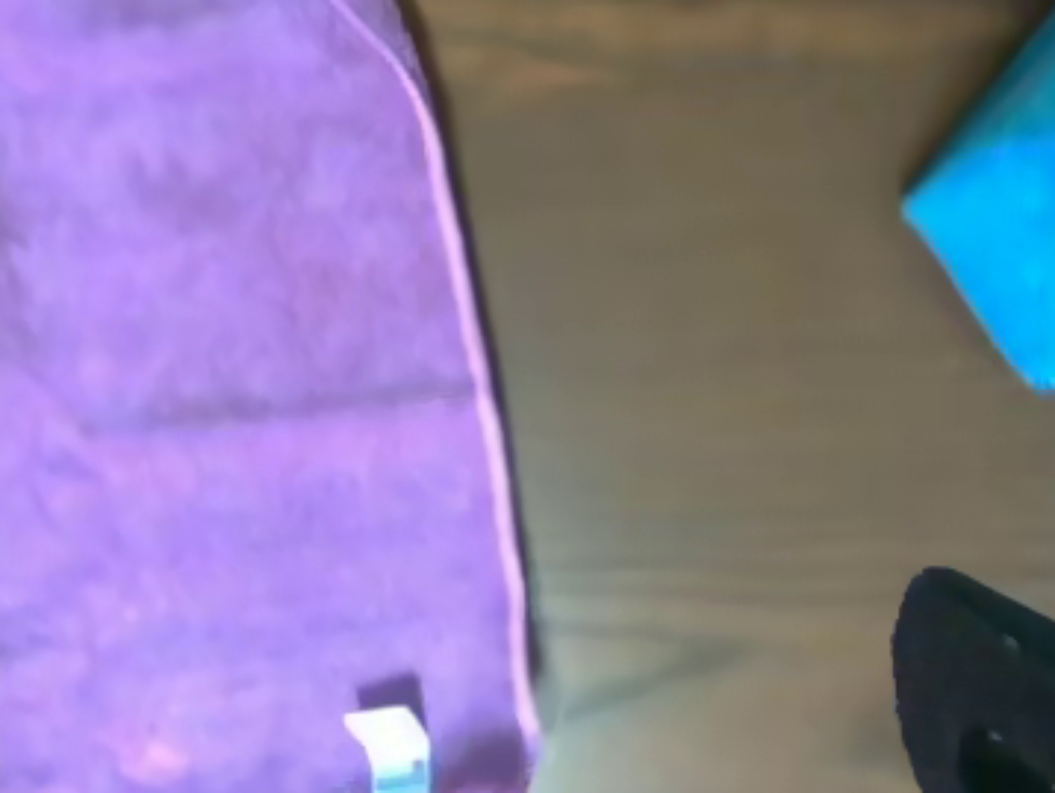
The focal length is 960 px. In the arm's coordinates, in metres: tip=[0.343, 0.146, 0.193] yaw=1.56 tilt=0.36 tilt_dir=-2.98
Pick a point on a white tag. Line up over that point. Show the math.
White tag: at (390, 732)
Going straight down, the gripper lands at: (465, 359)
Offset right in the image ≈ -0.024 m
Offset up in the image ≈ -0.124 m
Image right, in the arm's axes = (cos(yaw), sin(yaw)) = (cos(1.56), sin(1.56)) = (0.011, 1.000)
Image up, in the arm's axes = (-sin(yaw), cos(yaw)) = (-1.000, 0.011)
Move = offset right * image right + offset up * image up = -0.024 * (0.011, 1.000) + (-0.124) * (-1.000, 0.011) = (0.124, -0.025) m
Goal = tip + move = (0.343, 0.146) + (0.124, -0.025) = (0.467, 0.121) m
Distance to move = sqrt(0.124^2 + (-0.025)^2) = 0.126 m
Lined up already (within 0.02 m)? 0.126 >= 0.02, so no
